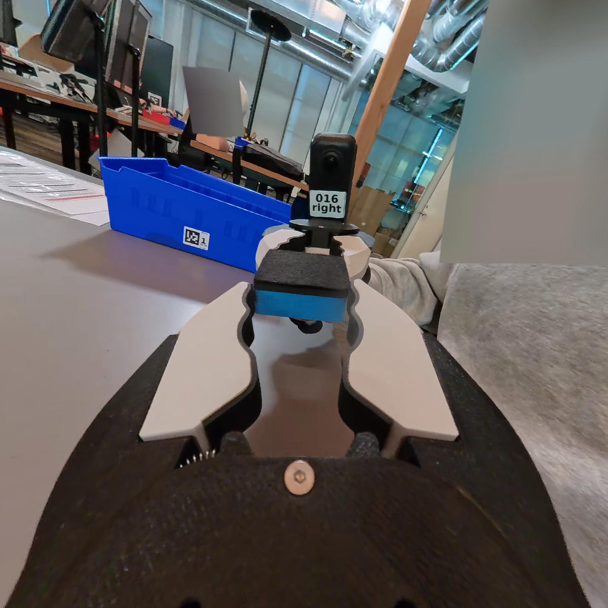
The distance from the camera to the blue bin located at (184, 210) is 389 mm.
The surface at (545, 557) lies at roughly 43 mm from the camera.
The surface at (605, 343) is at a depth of 181 mm.
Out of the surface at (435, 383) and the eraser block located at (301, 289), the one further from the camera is the eraser block located at (301, 289).
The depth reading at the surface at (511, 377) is 235 mm.
